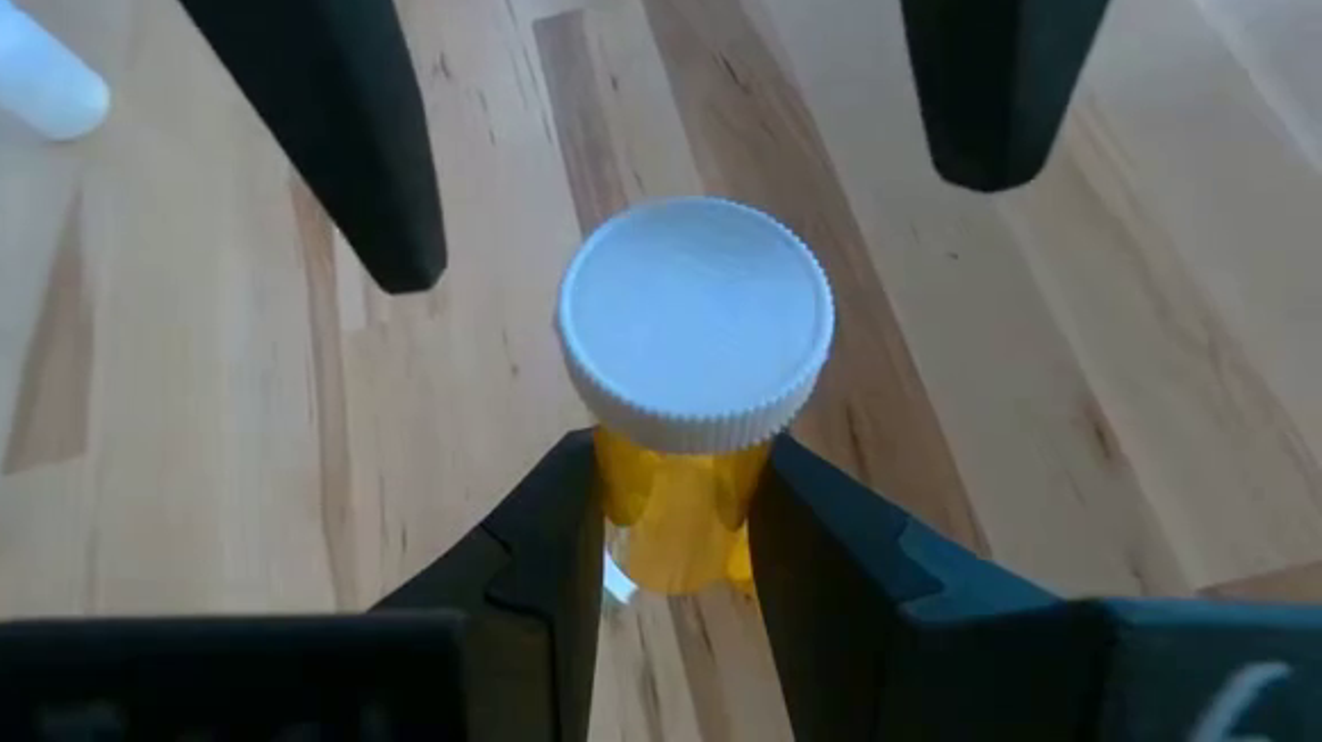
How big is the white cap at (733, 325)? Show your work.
True size ≈ 2.5 cm
Edges: (558, 325), (833, 325)
Size in pixels = 833 - 558 = 275 px
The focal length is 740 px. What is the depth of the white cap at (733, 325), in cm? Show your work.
Depth = focal length × true size / size in pixels = 740 × 2.5 / 275 = 6.7 cm
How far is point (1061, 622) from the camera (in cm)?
4.1
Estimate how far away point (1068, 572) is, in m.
0.19
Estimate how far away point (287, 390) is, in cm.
24.4
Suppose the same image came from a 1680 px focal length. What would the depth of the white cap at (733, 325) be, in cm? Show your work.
Depth = focal length × true size / size in pixels = 1680 × 2.5 / 275 = 15.3 cm
